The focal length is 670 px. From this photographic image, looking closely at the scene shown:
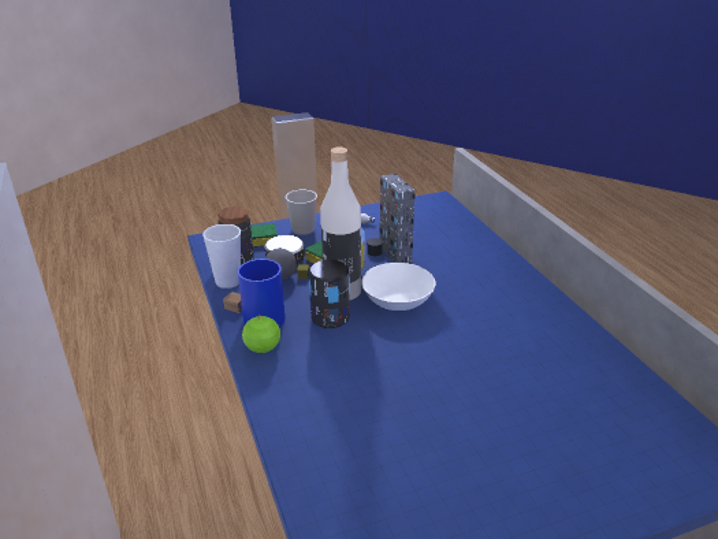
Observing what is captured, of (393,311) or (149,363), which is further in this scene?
(149,363)

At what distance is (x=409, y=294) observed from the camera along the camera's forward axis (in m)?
1.345

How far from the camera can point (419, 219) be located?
1.630 metres

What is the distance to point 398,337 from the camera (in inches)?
48.57

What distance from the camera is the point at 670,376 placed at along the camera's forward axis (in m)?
1.140

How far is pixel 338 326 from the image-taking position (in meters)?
1.255

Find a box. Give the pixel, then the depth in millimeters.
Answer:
[397,218], 1392 millimeters

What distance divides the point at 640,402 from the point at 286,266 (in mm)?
702

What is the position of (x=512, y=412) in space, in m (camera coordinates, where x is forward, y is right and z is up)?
(1.065, 0.244, -0.227)

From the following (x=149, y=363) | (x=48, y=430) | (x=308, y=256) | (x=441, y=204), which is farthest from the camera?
(x=149, y=363)

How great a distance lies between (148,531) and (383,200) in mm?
1260

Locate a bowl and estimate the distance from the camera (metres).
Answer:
(398,285), 1.367 metres

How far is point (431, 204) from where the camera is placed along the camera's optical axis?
170.0cm

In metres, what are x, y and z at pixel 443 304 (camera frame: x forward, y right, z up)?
(1.323, 0.167, -0.069)

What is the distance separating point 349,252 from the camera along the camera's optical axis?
4.201ft

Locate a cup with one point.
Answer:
[301, 211]

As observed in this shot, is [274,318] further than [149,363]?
No

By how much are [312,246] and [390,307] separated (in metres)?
0.280

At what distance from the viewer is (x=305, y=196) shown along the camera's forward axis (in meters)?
1.579

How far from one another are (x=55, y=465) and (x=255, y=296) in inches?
18.54
